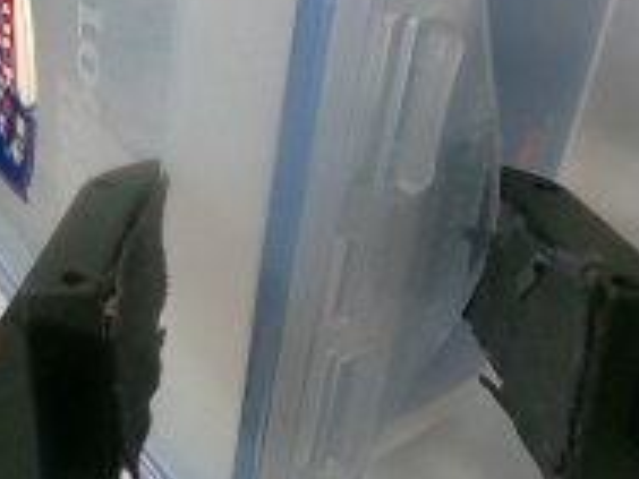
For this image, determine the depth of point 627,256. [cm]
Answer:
approx. 8.1 cm
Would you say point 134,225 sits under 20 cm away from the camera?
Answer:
yes
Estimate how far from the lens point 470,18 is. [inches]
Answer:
approx. 3.1 in
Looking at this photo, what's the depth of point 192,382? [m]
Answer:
approx. 0.105 m
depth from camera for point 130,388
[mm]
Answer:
approx. 80 mm
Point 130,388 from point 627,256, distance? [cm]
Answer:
approx. 5.4 cm
